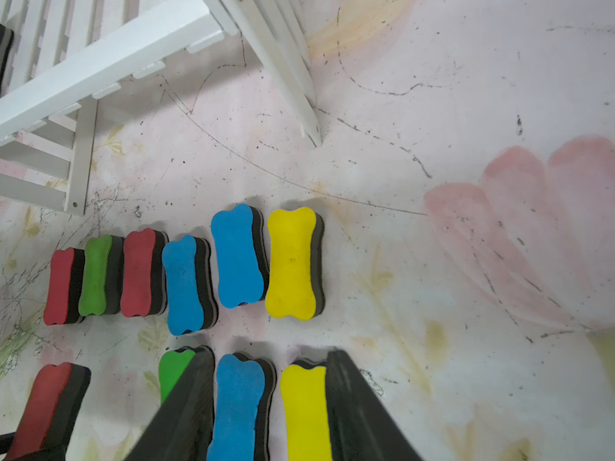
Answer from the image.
Question: what length is the blue eraser located at (x=238, y=224)
Reply in plain English.
Answer: Along its longest axis, the blue eraser located at (x=238, y=224) measures 6.9 centimeters.

Question: Give your best guess for how wide the blue eraser located at (x=238, y=224) is. Reply in plain English.
Answer: A gripper closing on the blue eraser located at (x=238, y=224) needs an opening of about 3.9 centimeters.

